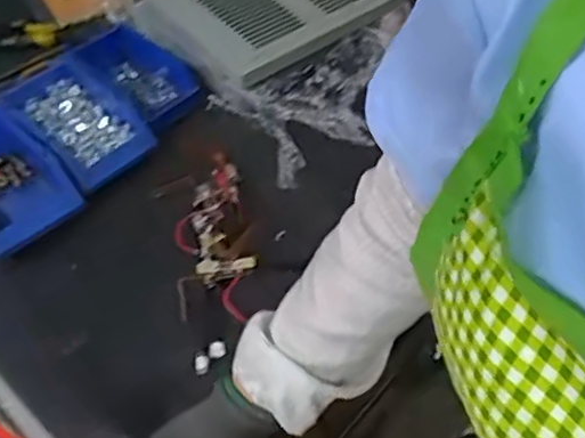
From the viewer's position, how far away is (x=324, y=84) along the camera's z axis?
0.95 m

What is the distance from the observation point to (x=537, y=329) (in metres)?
0.22

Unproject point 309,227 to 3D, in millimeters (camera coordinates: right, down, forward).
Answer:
(23, 10, 835)

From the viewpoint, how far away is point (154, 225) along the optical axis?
83.7cm

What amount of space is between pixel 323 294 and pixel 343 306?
0.80 inches

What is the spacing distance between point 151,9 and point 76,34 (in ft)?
0.45

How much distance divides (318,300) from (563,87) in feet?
1.01

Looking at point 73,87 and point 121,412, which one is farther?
point 73,87

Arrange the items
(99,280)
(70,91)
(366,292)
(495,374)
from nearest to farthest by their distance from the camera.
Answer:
1. (495,374)
2. (366,292)
3. (99,280)
4. (70,91)

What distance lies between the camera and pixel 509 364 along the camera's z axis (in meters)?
0.23

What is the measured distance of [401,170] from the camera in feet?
1.38

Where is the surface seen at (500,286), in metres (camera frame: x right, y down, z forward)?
(0.074, 0.024, 0.231)

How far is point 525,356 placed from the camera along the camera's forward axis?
22.6 cm

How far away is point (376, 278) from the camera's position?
18.04 inches

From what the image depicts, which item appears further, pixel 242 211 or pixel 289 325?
pixel 242 211

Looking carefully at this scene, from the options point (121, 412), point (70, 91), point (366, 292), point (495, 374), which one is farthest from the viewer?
point (70, 91)

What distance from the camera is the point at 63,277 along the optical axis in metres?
0.79

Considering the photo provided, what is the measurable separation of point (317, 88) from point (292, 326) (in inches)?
20.36

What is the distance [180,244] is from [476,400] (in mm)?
596

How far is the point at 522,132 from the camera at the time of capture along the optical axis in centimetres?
22.9

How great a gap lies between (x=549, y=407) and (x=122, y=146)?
756 millimetres

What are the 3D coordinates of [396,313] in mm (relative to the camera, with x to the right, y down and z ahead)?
(74, 67, 473)

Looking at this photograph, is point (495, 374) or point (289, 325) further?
point (289, 325)
